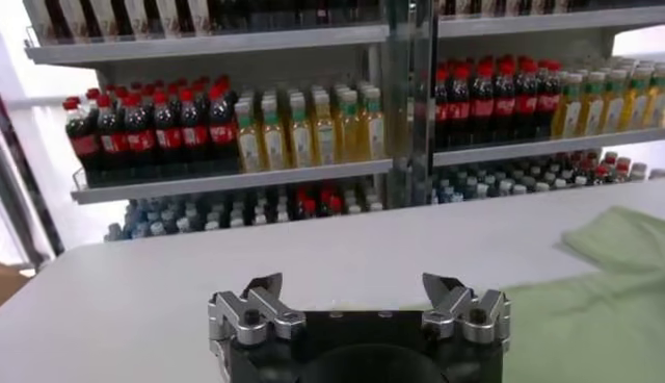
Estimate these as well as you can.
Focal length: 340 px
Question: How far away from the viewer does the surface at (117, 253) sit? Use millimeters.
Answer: Close to 465 mm.

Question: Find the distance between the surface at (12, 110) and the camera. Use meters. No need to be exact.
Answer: It's 1.43 m away.

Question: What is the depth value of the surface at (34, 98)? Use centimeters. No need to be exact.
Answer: About 142 cm from the camera.

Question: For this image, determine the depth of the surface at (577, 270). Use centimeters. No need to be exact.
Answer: About 38 cm from the camera.

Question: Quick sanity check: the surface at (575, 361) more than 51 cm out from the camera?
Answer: no

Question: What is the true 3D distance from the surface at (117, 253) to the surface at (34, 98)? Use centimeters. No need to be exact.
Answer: Around 144 cm.

